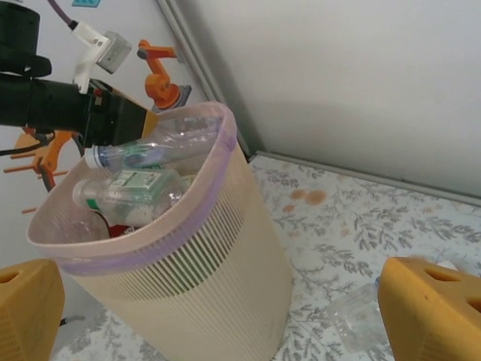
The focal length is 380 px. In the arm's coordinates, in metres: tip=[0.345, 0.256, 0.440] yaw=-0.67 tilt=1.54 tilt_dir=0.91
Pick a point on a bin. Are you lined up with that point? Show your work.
Bin: at (196, 280)
Where the gripper would land, going straight down: below the picture
Gap right in the picture ≈ -0.124 m
Gap up in the picture ≈ 0.218 m
Picture right, in the arm's axes = (cos(yaw), sin(yaw)) = (cos(-0.67), sin(-0.67)) = (0.784, -0.621)
Picture up, in the arm's axes = (-sin(yaw), cos(yaw)) = (0.621, 0.784)
Move = gap right · picture right + gap up · picture up = -0.124 · (0.784, -0.621) + 0.218 · (0.621, 0.784) = (0.038, 0.248) m
Target = tip + move = (0.345, 0.256) + (0.038, 0.248) = (0.383, 0.504) m
Length of the move = √(0.038² + 0.248²) = 0.251 m
Lined up (within 0.02 m)? 0.251 ≥ 0.02, so no
